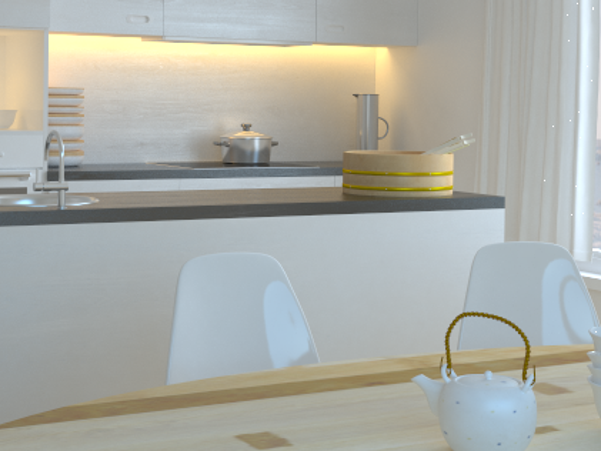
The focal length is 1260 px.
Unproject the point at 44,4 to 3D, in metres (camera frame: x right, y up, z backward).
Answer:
(-1.07, 0.92, -5.21)

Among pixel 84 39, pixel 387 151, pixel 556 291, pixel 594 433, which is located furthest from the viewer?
pixel 84 39

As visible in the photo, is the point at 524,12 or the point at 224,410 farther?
the point at 524,12

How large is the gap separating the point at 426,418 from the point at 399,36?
4.39 metres

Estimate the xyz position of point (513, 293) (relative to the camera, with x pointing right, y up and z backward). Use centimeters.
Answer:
(55, -17, -327)

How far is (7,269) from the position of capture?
11.1 ft

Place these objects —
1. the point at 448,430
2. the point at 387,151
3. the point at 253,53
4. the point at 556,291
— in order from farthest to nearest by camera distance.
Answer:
1. the point at 253,53
2. the point at 387,151
3. the point at 556,291
4. the point at 448,430

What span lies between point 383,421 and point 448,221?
205cm

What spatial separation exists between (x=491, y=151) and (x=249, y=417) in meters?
3.84

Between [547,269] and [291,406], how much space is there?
1.27 meters

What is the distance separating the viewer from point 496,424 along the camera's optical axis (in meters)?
1.86

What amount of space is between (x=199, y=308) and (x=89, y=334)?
2.43ft

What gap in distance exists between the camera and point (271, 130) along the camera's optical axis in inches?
254

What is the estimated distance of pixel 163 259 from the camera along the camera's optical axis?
362 centimetres

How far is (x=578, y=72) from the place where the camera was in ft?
17.2

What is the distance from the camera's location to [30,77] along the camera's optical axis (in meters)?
5.41

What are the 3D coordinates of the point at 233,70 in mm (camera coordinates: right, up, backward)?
(-338, 780, -6318)

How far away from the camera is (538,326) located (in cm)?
326

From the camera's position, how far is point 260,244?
3.77 metres

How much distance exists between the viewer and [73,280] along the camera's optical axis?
3490mm

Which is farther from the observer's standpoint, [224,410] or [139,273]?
[139,273]

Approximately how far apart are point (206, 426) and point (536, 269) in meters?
1.45
